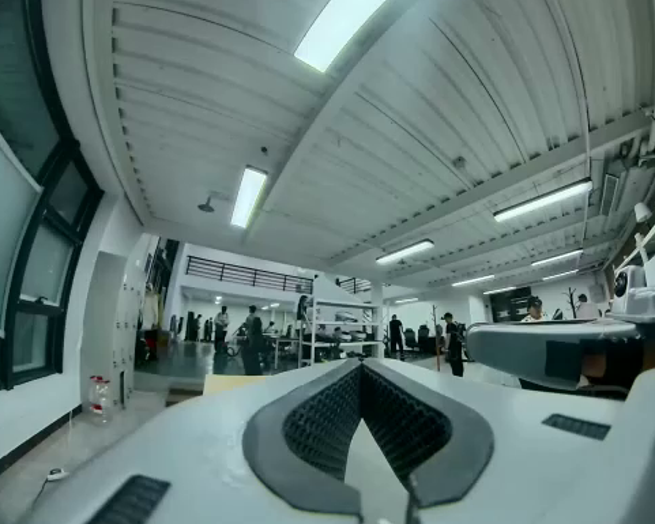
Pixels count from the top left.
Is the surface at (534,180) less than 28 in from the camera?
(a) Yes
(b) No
(b)
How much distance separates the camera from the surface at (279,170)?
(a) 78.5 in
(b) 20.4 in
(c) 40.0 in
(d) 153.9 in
(a)
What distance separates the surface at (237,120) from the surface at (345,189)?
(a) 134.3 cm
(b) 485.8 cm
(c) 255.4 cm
(a)
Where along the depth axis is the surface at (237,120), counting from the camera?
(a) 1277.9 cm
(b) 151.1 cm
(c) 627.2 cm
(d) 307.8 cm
(b)
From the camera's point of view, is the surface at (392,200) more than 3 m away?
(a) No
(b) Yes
(a)
